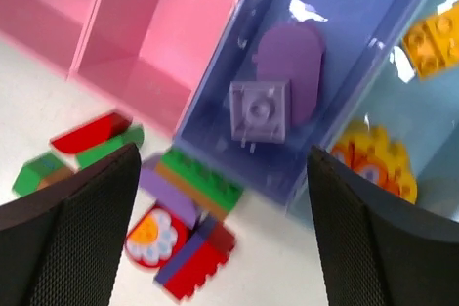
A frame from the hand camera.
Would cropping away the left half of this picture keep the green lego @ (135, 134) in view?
No
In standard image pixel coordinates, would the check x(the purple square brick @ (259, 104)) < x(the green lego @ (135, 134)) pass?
No
